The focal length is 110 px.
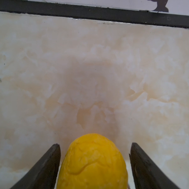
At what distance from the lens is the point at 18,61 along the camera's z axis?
12.3 cm

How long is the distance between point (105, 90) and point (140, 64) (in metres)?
0.056

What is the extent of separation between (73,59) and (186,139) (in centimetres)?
15.9

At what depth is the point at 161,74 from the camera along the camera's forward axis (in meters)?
0.133

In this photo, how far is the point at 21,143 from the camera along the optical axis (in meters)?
0.110

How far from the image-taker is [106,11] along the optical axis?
155 millimetres

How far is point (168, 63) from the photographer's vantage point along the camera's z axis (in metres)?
0.137

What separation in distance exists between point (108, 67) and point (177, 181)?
0.138 metres

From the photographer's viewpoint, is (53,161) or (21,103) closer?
(53,161)

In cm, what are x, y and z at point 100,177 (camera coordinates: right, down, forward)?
(0.4, 4.6, 6.5)

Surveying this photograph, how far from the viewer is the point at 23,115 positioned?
11.5cm

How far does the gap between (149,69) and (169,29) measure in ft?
0.224

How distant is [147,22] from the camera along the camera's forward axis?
0.152 m

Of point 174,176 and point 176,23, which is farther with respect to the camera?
point 176,23

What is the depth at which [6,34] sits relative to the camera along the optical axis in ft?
0.417

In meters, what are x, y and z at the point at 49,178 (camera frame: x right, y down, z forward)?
(-0.035, 0.062, 0.085)
